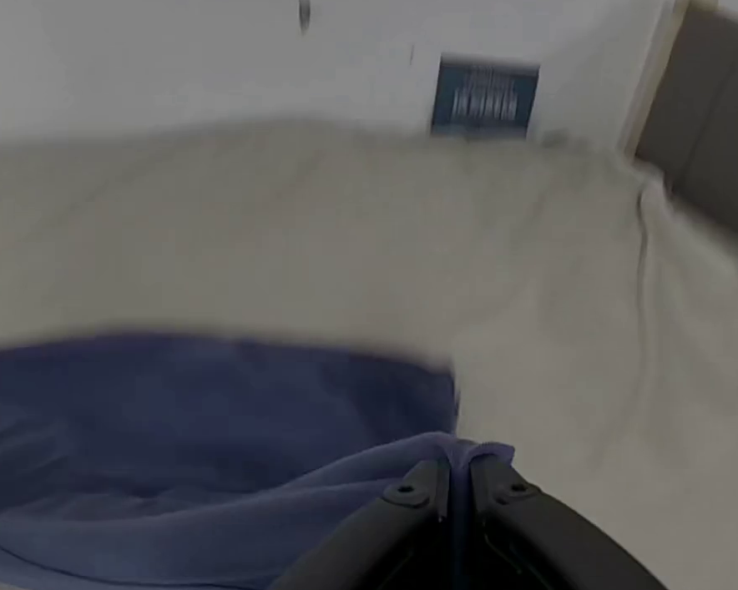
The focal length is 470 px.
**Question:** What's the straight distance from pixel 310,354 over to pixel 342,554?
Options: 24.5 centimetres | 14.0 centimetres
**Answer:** 24.5 centimetres

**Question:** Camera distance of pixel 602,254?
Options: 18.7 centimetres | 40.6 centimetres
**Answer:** 40.6 centimetres

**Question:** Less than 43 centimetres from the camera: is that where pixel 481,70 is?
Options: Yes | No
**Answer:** No

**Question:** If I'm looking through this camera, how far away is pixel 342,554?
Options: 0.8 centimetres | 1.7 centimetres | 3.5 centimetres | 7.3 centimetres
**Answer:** 7.3 centimetres

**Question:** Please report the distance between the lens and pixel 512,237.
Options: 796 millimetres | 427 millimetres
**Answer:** 427 millimetres

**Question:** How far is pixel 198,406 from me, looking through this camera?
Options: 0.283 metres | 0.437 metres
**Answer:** 0.283 metres

